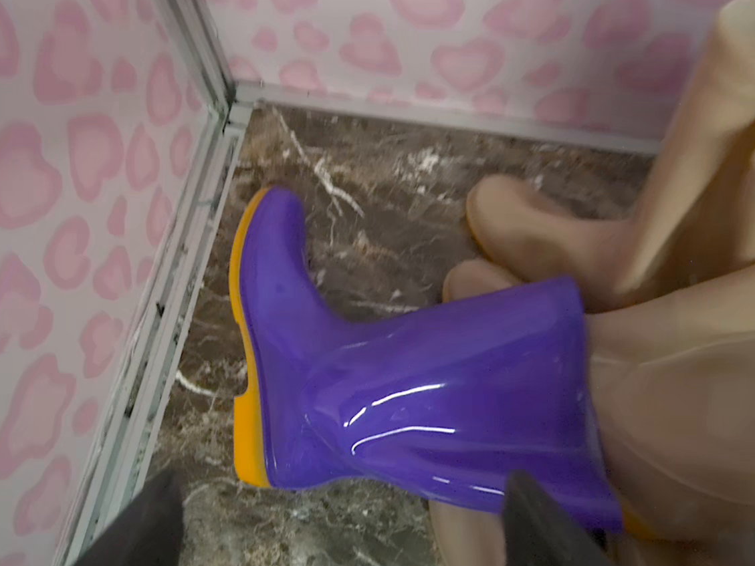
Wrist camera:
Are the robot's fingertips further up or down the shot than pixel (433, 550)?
Up
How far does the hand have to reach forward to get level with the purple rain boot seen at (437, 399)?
Around 17.8 cm
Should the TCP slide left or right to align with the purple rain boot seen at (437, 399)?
Right
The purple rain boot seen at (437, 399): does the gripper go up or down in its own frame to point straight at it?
Down
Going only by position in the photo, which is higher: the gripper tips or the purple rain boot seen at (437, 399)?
The purple rain boot seen at (437, 399)
